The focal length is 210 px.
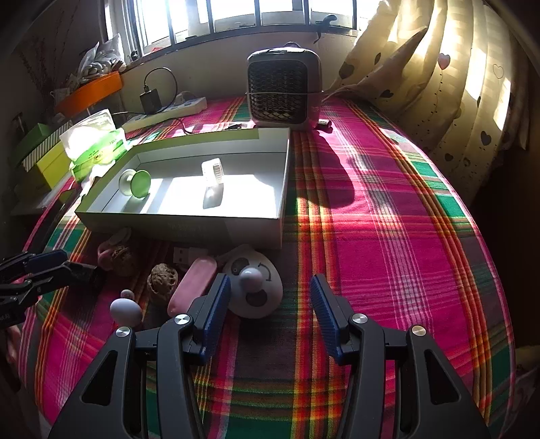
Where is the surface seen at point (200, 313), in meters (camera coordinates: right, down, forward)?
(-0.029, 0.038, 0.081)

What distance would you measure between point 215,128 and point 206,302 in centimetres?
33.5

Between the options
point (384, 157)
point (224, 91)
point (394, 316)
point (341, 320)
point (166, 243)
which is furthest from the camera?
point (224, 91)

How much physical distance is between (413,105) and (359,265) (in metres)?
0.60

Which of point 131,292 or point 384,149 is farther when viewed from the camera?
point 384,149

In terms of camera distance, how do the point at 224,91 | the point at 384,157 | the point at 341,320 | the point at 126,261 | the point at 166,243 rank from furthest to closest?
the point at 224,91 → the point at 384,157 → the point at 166,243 → the point at 126,261 → the point at 341,320

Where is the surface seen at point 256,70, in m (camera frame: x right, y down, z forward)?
(-0.017, -0.227, 0.239)

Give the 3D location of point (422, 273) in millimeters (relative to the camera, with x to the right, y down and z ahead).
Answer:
(124, 37, 131)

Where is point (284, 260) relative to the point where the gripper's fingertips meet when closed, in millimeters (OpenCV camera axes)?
(10, -11, 24)

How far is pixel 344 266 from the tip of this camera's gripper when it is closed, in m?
0.06

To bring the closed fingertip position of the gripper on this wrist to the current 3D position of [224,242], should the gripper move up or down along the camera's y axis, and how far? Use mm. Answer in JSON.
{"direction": "up", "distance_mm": 25}

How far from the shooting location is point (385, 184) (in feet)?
0.67

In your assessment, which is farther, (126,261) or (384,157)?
(384,157)

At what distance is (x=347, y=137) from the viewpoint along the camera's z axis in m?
0.28

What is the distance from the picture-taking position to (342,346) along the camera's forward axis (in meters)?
0.07

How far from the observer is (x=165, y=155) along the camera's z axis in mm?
266

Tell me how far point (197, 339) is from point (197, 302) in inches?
0.86

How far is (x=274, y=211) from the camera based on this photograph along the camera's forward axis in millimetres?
183

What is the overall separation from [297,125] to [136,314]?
0.30 meters

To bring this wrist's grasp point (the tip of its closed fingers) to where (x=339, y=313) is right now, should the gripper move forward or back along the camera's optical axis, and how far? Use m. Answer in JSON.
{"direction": "back", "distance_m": 0.050}

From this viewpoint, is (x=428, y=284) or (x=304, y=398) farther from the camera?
(x=428, y=284)

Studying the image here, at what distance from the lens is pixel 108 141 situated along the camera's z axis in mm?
298

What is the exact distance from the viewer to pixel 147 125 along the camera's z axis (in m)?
0.44

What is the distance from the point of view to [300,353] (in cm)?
10.8

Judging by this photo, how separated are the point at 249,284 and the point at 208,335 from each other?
0.162 ft

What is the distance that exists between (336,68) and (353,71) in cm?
7.9

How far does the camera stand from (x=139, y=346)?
6.0cm
